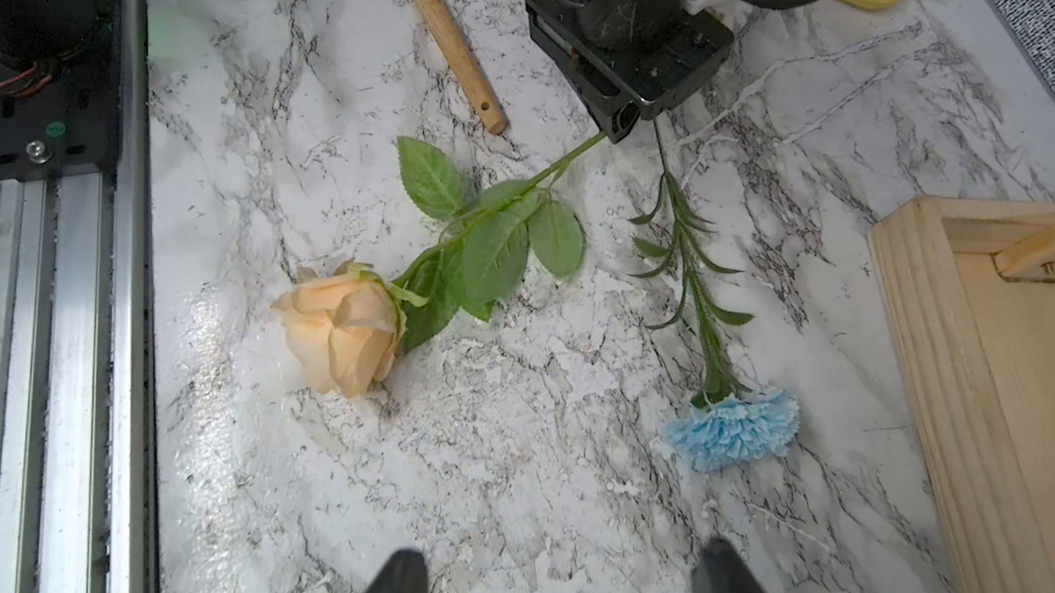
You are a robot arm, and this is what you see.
- Looking at this picture, how long is the blue flower at (743, 430), in centimeters?
= 6.9
- Looking at this photo, what's the depth of the blue flower at (743, 430), in centimeters?
= 30.3
